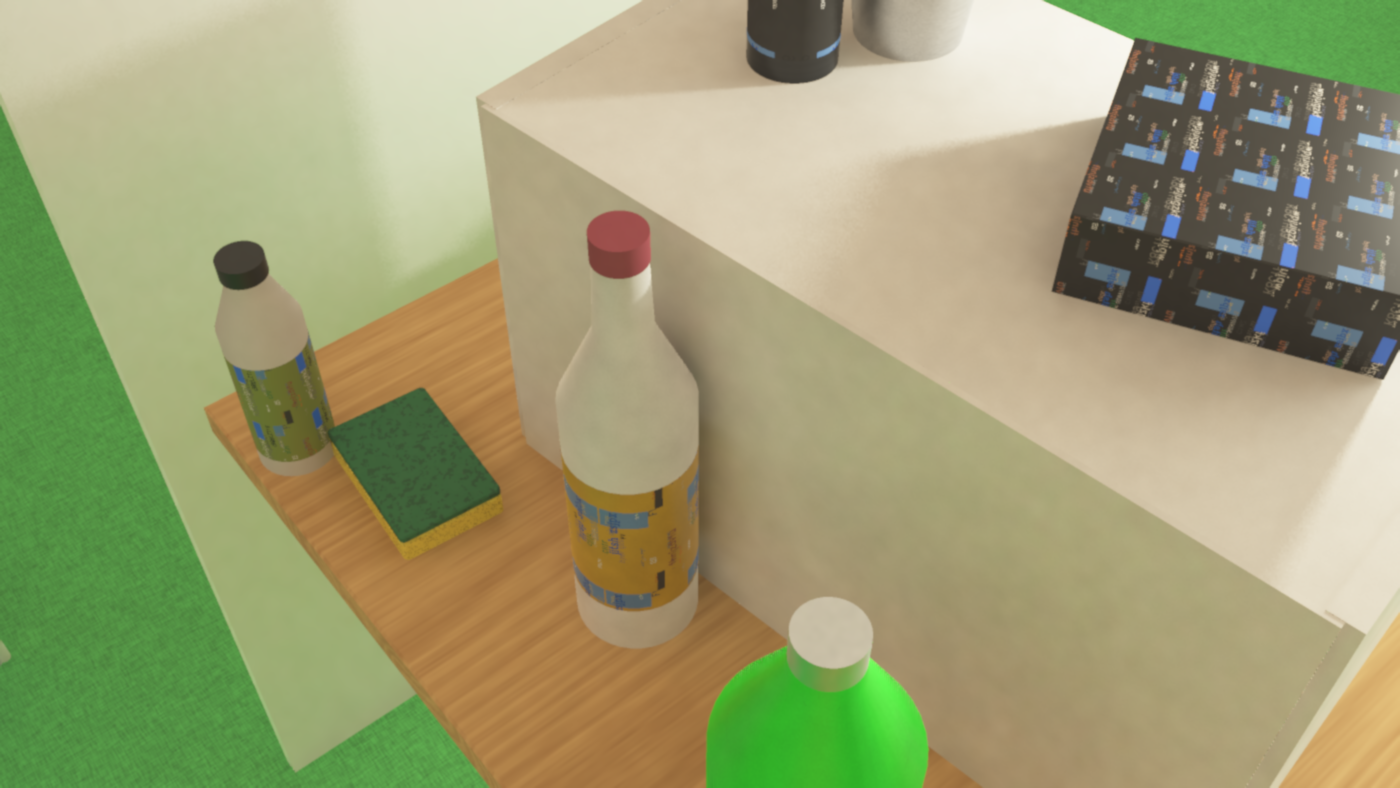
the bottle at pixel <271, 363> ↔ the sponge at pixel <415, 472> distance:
116 millimetres
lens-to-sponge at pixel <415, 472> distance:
922 millimetres
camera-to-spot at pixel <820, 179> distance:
724 millimetres
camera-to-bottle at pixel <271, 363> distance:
874 millimetres
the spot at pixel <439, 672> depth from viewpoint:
849 millimetres
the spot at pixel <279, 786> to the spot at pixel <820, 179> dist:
1254 millimetres
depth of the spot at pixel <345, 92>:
1166 millimetres
